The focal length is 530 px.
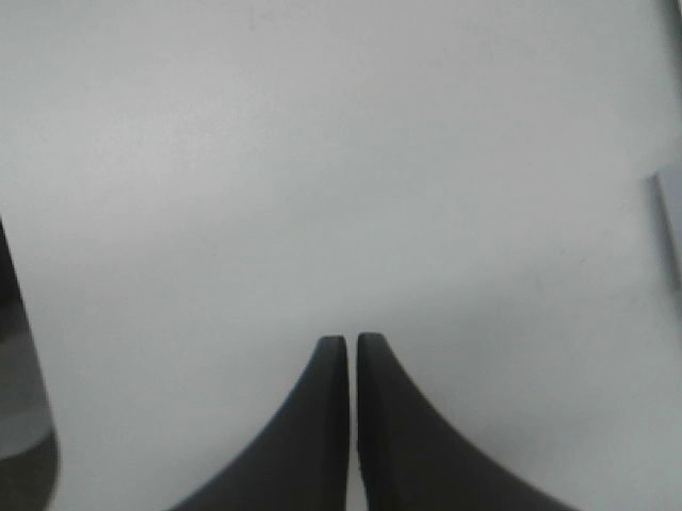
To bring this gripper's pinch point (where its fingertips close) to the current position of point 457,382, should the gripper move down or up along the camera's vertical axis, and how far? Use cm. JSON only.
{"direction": "down", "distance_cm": 4.5}

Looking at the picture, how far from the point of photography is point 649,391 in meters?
0.292

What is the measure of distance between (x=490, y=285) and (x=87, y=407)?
0.209 m

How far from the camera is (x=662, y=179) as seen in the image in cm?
26.1

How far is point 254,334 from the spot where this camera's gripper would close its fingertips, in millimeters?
154

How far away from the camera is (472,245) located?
0.915ft

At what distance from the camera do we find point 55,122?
25.9cm

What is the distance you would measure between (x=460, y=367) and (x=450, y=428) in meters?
0.208

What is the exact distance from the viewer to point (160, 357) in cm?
26.3

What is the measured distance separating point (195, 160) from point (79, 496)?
0.172 metres

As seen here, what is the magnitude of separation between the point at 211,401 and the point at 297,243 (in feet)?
0.293

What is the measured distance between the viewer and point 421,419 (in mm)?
84

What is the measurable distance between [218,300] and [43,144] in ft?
0.369

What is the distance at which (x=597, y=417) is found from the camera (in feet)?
0.949

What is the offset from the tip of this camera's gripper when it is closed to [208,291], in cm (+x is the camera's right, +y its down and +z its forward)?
(-6.6, -0.4, 14.4)

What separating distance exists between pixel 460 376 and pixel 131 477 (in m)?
0.171

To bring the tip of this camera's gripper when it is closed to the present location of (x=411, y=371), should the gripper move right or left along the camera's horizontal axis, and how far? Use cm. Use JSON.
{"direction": "right", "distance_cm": 3.6}

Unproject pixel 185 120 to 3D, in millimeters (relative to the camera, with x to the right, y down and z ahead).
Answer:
(-77, -57, 265)

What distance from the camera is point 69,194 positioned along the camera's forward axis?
0.851 feet

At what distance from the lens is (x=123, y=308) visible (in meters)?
0.261

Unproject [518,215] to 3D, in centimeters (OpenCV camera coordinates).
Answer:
(9.3, -1.1, 28.2)

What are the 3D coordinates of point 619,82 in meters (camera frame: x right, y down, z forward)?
(0.147, -0.082, 0.285)
